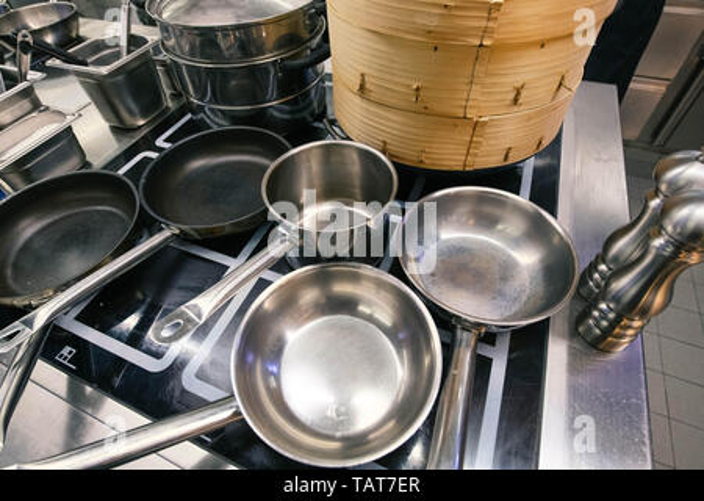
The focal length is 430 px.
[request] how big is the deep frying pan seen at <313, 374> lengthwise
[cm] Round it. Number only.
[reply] 40
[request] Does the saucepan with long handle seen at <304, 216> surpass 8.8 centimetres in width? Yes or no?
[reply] Yes.
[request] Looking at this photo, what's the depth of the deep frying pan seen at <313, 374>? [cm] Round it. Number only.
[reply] 40
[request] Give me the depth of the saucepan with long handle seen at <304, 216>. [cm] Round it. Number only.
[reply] 54
